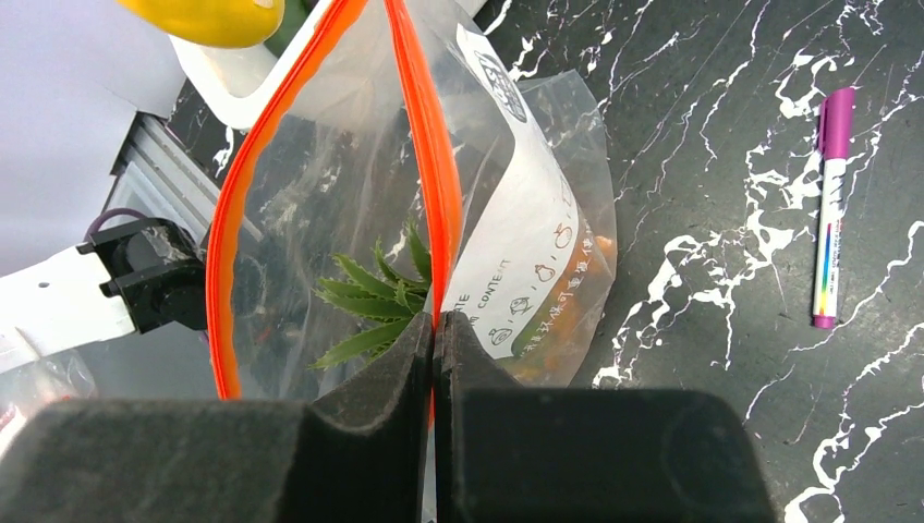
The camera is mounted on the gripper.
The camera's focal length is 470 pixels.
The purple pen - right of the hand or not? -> Yes.
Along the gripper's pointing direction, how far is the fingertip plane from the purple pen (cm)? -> 11.6
